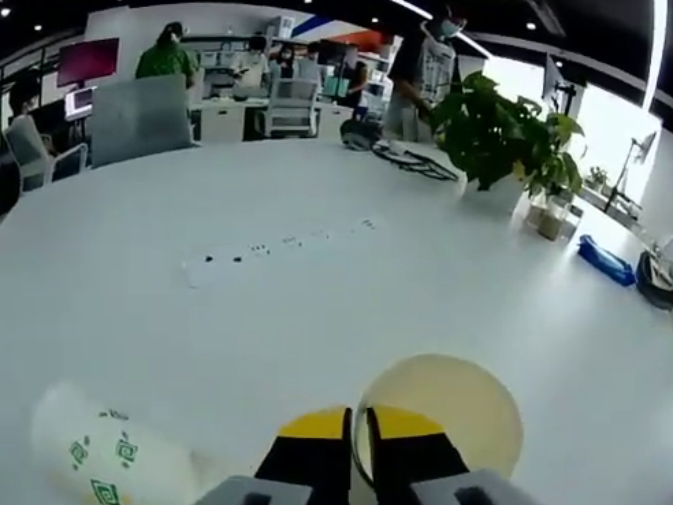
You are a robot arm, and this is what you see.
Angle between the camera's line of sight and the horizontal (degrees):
32
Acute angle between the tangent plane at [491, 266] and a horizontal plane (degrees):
0
